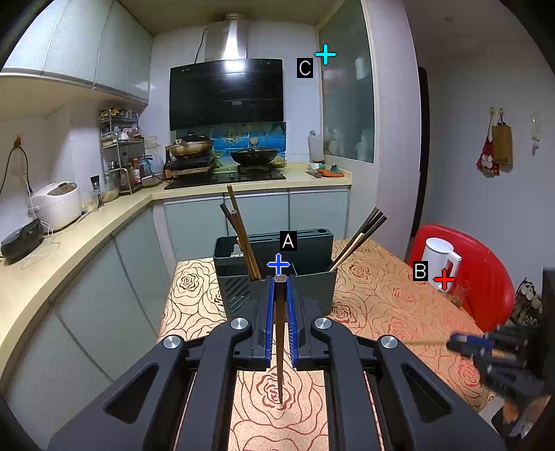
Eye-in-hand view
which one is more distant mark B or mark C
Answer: mark C
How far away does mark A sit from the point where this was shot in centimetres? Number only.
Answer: 38
